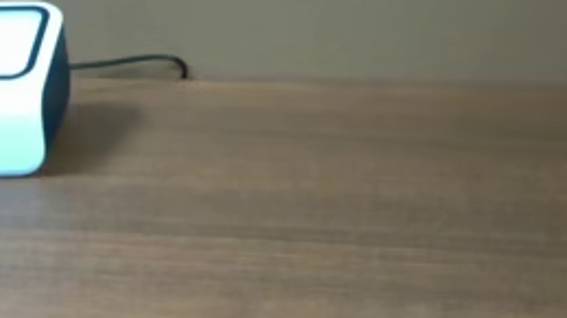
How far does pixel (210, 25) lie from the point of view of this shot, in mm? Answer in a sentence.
The camera sees pixel (210, 25) at a depth of 612mm.
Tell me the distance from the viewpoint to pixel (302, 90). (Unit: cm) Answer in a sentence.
Along the camera's viewing axis, pixel (302, 90) is 61cm out.
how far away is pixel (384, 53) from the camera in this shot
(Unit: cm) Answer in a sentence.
Seen from the camera, pixel (384, 53) lies at a depth of 61cm.
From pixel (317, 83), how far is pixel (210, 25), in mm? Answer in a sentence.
The straight-line distance between pixel (317, 83) and pixel (210, 25) is 106mm.
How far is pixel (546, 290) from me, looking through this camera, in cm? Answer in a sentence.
Pixel (546, 290) is at a depth of 38cm.
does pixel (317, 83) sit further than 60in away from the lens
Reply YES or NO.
NO
